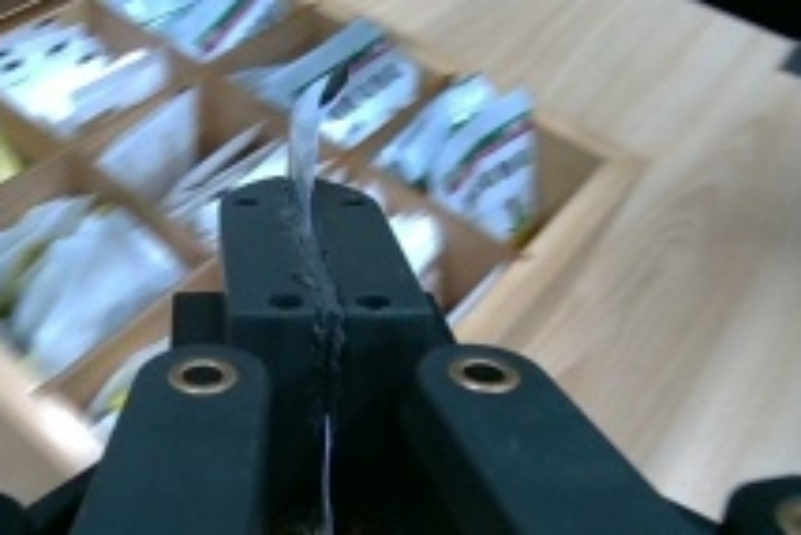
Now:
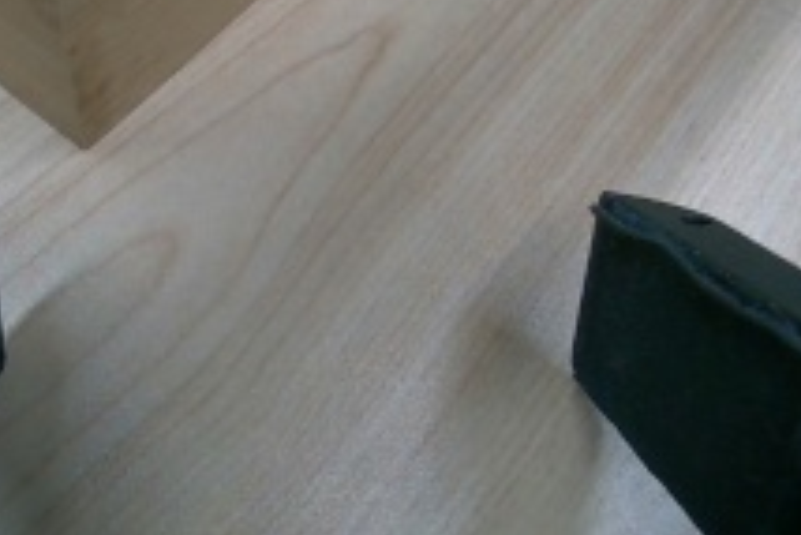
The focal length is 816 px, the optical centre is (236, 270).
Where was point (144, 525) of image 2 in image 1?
out of view
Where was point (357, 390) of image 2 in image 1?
out of view
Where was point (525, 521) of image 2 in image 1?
out of view
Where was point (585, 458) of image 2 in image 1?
out of view
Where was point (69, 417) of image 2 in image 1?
out of view
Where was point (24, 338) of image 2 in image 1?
out of view
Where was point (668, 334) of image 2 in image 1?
on the gripper
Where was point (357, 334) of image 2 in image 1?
out of view
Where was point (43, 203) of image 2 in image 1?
out of view
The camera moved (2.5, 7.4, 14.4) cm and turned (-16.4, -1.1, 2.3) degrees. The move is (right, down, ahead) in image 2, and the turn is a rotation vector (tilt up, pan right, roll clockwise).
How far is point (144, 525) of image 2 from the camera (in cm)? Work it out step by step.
In image 1: out of view, so can't triangulate
Depth by eye ≈ 9.5 cm
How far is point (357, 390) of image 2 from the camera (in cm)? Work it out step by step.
In image 1: out of view, so can't triangulate
Depth by eye ≈ 10.3 cm
